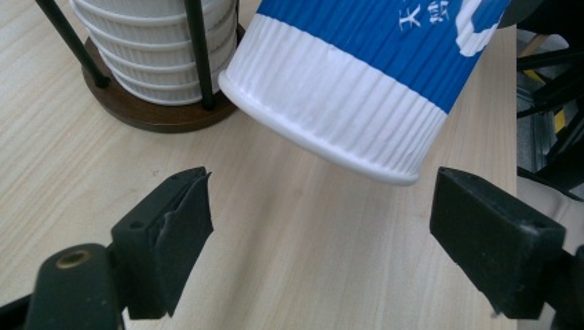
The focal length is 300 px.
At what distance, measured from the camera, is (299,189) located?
0.614ft

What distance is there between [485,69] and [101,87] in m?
0.305

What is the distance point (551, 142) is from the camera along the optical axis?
3.762 ft

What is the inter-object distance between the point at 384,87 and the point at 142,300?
71 mm

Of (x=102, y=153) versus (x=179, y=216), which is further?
(x=102, y=153)

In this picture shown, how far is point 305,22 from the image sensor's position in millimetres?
70

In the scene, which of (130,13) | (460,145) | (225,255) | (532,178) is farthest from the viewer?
(532,178)

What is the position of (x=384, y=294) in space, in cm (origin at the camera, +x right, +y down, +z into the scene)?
(5.3, 7.4, 17.0)

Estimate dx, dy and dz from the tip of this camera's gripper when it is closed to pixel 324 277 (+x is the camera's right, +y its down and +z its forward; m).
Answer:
(0.008, 0.056, 0.055)

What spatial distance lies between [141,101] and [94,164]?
4.5cm

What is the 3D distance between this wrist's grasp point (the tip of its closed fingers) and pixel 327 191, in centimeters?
7.8

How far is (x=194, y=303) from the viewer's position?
0.152 metres

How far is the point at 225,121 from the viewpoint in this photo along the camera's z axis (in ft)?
0.643

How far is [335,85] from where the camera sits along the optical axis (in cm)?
7.0

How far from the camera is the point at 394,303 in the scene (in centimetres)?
17.0

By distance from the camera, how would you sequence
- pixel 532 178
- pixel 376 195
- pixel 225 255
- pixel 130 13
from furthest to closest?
pixel 532 178
pixel 376 195
pixel 225 255
pixel 130 13

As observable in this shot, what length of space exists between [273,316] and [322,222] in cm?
5.9

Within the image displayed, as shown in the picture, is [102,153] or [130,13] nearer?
[130,13]

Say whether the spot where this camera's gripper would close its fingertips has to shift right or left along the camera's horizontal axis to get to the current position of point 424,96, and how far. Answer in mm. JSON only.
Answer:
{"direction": "right", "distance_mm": 23}

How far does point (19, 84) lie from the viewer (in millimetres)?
180

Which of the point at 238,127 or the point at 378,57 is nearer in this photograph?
the point at 378,57

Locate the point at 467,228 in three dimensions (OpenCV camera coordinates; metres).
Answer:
(0.042, 0.015, 0.072)

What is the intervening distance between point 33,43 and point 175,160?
0.124 metres

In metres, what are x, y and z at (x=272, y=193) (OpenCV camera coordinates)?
(-0.013, 0.017, 0.183)

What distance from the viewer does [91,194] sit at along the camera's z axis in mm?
163

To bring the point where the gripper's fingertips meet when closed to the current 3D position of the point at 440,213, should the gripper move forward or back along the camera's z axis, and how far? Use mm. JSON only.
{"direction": "back", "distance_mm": 30}

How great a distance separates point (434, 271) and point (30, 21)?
1.008 feet
